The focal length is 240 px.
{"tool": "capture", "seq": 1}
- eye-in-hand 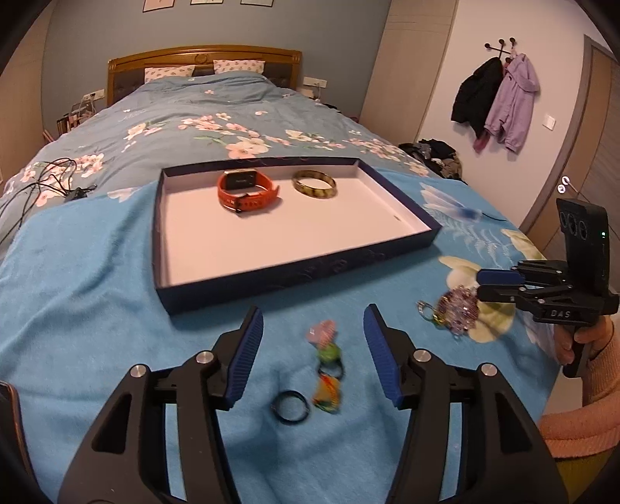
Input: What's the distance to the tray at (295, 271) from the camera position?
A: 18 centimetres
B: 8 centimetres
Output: A
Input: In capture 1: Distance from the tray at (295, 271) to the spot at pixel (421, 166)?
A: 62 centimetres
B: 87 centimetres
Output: B
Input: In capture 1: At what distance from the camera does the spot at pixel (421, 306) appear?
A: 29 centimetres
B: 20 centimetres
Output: B
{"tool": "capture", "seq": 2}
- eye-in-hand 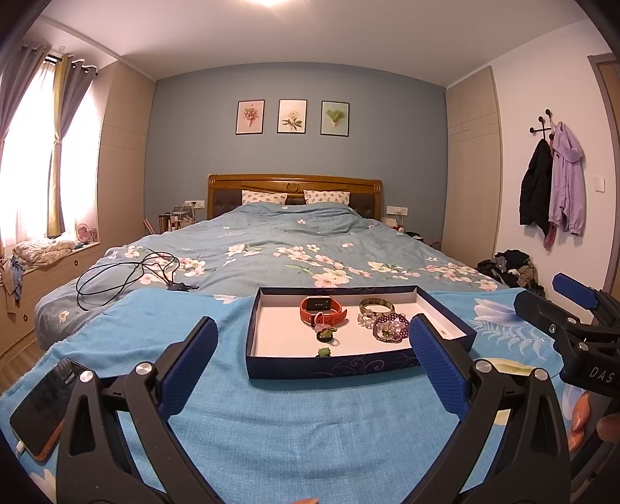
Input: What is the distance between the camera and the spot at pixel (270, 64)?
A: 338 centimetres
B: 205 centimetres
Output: B
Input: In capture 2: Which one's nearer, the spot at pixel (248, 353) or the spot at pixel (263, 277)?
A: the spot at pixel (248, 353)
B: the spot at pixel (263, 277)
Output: A
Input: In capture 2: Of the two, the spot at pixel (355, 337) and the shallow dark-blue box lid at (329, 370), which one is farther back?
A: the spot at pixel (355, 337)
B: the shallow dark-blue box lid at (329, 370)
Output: A
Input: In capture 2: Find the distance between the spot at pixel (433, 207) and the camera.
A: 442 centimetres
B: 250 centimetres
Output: B
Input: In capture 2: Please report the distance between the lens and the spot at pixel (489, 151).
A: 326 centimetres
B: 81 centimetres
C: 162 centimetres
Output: C
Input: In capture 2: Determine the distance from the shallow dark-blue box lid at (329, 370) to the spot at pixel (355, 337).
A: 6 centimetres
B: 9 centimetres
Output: B
